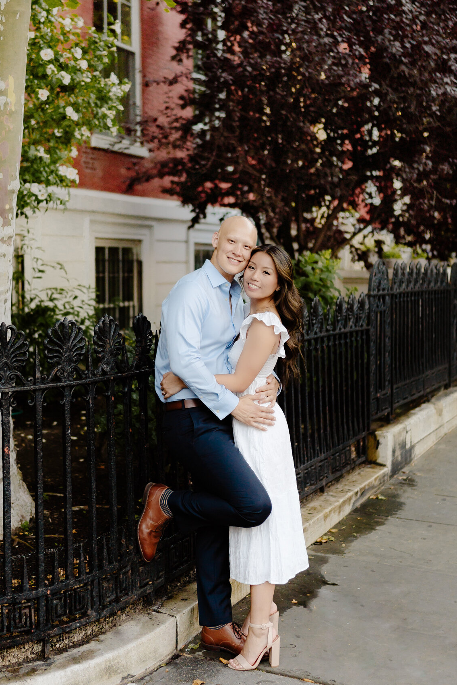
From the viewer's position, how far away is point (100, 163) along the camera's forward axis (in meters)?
10.4

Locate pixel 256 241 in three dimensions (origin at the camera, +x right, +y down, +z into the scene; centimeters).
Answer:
(13, -47, 330)

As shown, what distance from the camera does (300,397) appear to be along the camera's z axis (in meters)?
4.76

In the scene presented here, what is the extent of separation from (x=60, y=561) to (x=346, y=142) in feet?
22.1

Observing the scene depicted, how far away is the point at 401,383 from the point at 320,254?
1.76 metres

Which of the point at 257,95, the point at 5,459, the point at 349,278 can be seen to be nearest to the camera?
the point at 5,459

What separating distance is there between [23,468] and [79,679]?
2837 millimetres

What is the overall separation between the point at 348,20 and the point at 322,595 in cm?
610

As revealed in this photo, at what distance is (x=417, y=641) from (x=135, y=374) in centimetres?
185

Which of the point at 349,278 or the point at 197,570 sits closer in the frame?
the point at 197,570

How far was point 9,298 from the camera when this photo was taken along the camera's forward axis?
376 cm

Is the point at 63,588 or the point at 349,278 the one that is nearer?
the point at 63,588

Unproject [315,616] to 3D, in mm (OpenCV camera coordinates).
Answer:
(448, 1412, 3670)

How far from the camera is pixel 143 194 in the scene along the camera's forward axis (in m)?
11.4

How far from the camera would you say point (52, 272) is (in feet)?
31.8

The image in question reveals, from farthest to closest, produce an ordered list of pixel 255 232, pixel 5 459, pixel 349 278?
pixel 349 278
pixel 255 232
pixel 5 459

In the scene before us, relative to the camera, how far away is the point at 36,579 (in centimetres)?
294

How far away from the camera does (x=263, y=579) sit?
3169 millimetres

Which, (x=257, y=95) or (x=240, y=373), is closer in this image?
(x=240, y=373)

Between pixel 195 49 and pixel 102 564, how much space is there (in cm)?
816

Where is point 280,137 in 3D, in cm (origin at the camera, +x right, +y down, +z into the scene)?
(61, -239, 834)

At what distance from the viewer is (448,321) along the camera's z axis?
8439 millimetres

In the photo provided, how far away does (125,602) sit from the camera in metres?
3.25
